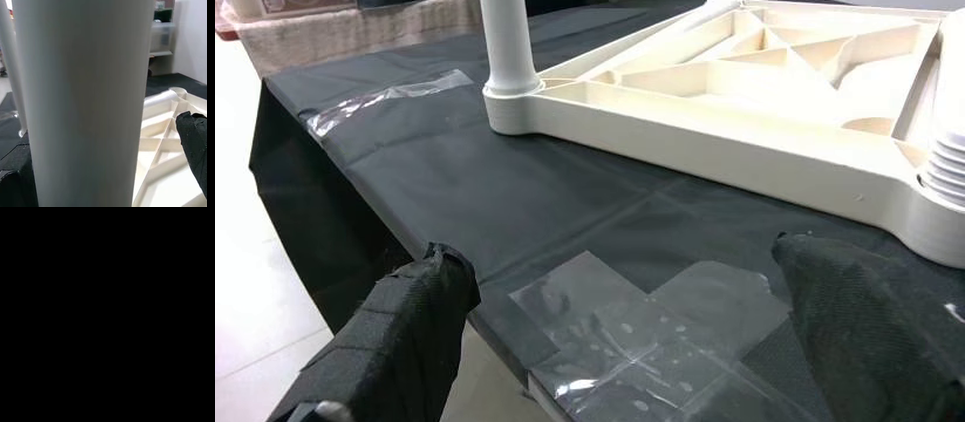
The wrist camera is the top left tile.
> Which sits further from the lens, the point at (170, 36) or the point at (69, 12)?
The point at (170, 36).
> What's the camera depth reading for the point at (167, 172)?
313 millimetres.
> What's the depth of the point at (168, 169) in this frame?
316 millimetres.
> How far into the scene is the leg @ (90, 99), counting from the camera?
47 millimetres.
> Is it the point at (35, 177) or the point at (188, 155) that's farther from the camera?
The point at (188, 155).
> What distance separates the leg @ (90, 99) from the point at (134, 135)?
22 millimetres.
